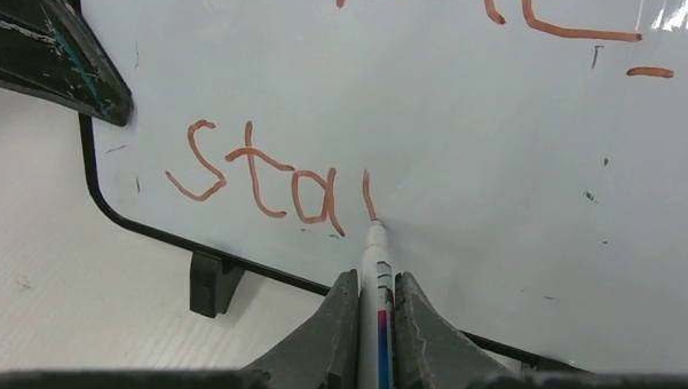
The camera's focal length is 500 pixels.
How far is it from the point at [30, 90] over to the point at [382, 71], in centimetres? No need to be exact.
14

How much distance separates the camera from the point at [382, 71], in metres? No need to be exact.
0.17

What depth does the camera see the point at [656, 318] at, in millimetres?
177

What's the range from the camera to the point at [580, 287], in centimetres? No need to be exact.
18

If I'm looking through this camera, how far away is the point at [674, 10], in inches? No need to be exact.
5

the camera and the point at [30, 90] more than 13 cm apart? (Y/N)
Y

